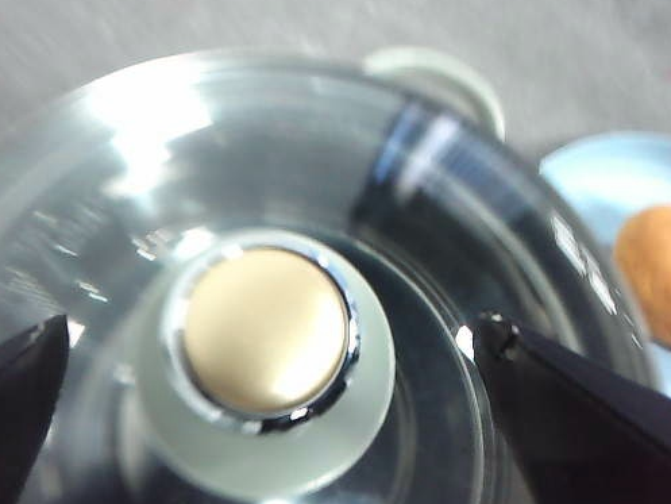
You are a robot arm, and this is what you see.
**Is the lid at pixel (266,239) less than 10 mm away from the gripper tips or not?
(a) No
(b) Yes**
(a)

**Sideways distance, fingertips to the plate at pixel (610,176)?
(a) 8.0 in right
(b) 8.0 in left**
(a)

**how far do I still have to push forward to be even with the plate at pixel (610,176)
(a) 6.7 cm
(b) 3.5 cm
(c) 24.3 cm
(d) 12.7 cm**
(c)

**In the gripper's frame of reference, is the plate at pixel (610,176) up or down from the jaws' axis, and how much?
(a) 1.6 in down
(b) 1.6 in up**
(a)

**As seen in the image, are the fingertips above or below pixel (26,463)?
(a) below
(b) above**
(b)

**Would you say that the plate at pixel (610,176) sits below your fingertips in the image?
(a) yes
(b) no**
(b)

